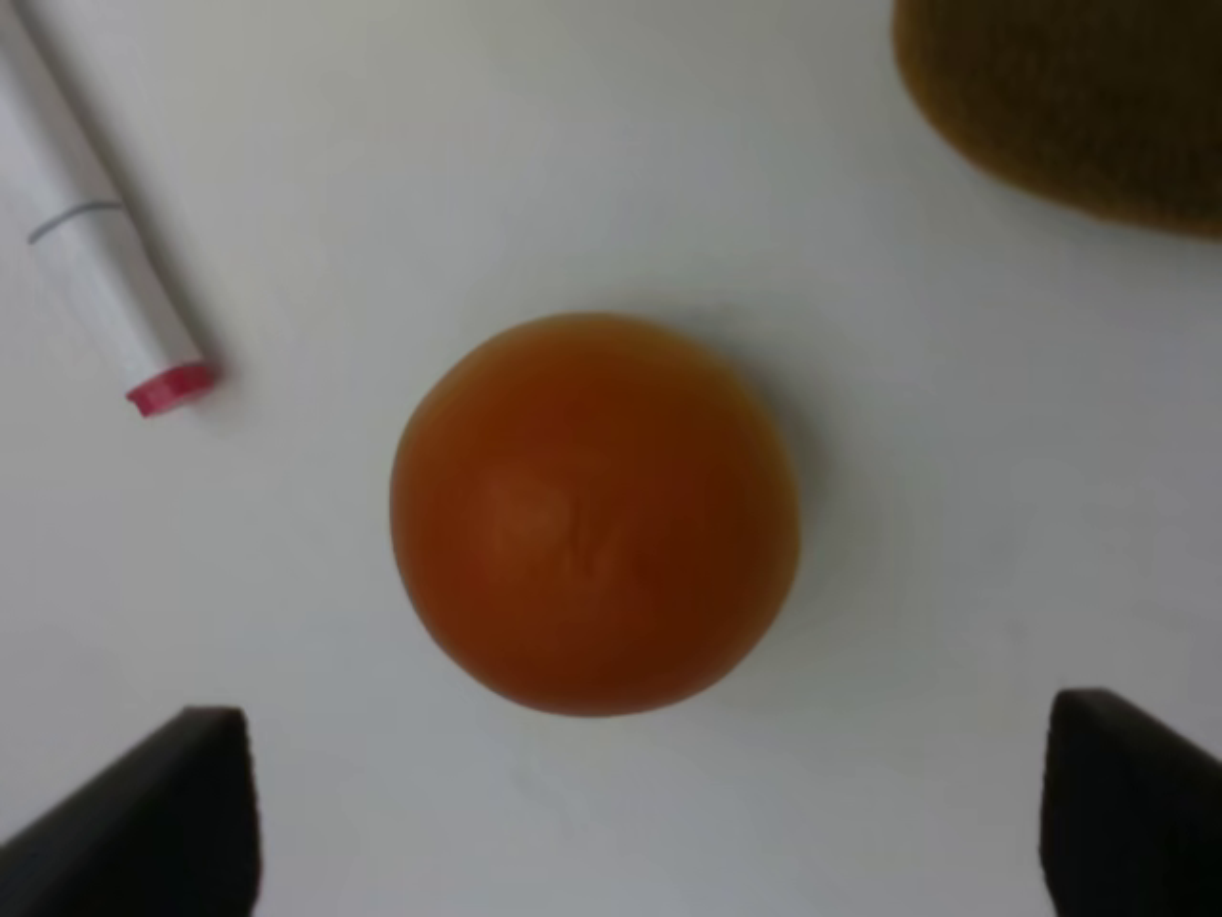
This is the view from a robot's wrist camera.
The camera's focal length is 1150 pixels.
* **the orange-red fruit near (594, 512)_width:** 6.3 centimetres
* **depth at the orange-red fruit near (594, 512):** 16.0 centimetres
